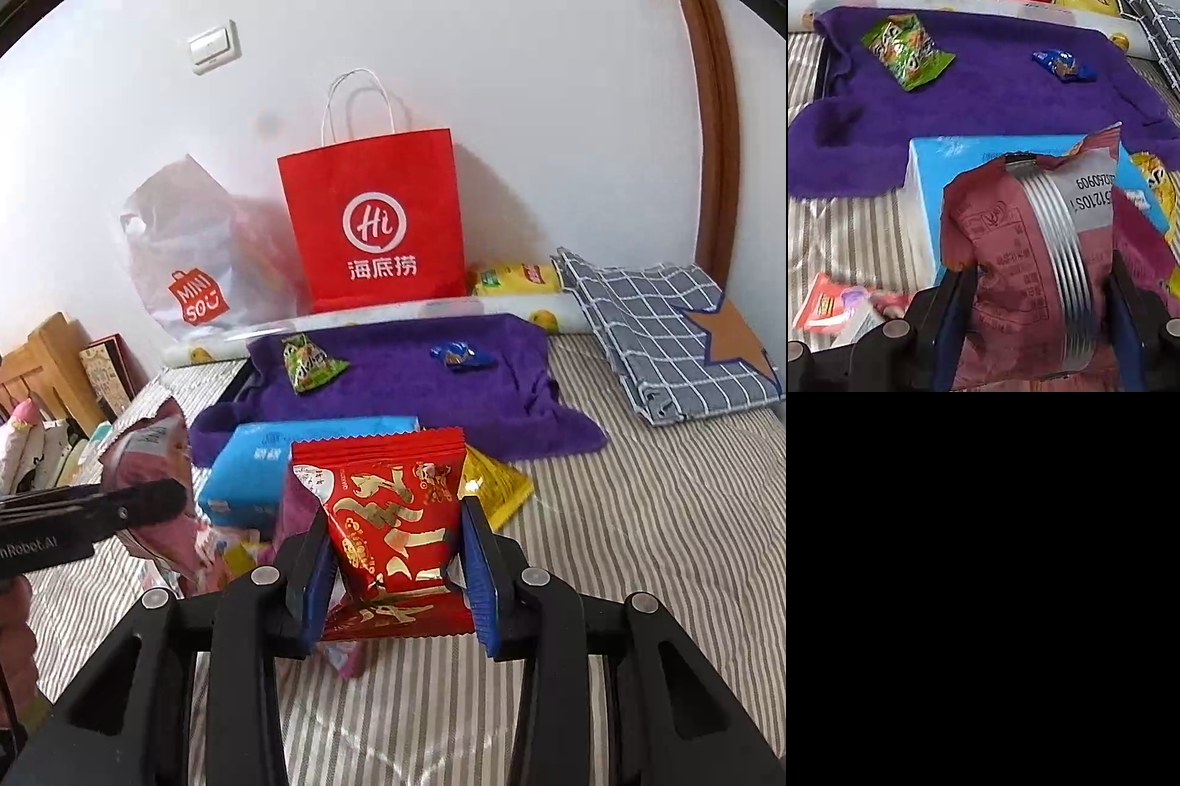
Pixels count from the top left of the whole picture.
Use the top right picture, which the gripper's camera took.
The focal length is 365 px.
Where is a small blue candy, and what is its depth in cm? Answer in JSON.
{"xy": [1063, 63], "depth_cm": 40.0}
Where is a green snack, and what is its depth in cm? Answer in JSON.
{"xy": [907, 51], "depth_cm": 29.7}
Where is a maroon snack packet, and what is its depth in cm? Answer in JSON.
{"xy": [1025, 264], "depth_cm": 9.0}
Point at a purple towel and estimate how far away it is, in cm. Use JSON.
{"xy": [983, 87], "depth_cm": 34.3}
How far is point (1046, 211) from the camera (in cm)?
9.4
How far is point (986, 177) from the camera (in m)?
0.10
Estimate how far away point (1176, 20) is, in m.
0.55
